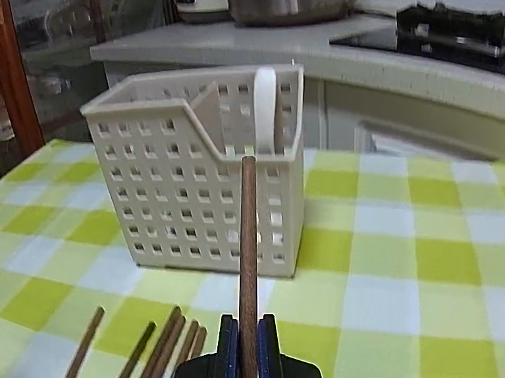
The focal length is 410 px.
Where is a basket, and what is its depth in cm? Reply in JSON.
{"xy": [172, 135], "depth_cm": 26.4}
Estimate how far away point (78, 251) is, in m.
0.38
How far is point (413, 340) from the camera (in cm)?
25.8
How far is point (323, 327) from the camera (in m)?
0.28
